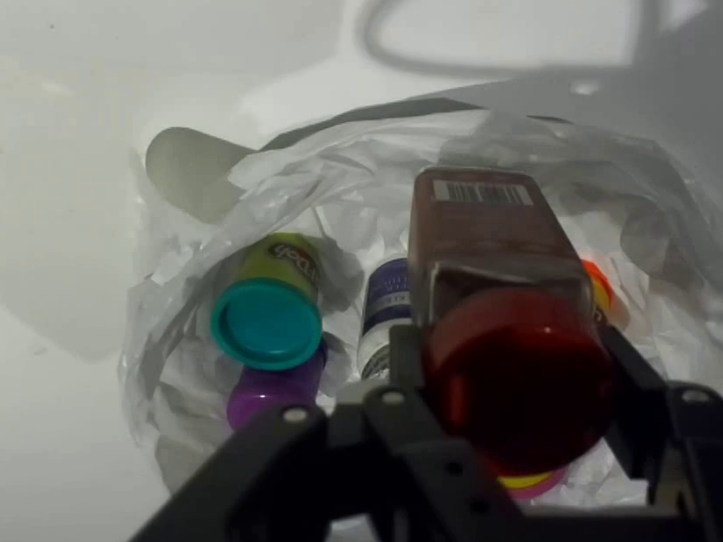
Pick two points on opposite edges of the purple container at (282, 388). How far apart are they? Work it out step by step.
Physical span ~ 5.5 cm
Opposite edges: (227, 403), (322, 371)
Span in pixels = sqrt((322 - 227)**2 + (403 - 371)**2) = 100 px
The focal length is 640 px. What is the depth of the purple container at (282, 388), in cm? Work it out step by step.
Distance = focal length * physical span / span in pixels = 640 * 5.5 / 100 = 35.2 cm
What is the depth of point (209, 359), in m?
0.350
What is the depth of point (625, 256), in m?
0.302
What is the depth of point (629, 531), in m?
0.092
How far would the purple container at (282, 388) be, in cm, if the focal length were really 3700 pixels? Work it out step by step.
Distance = focal length * physical span / span in pixels = 3700 * 5.5 / 100 = 203.5 cm
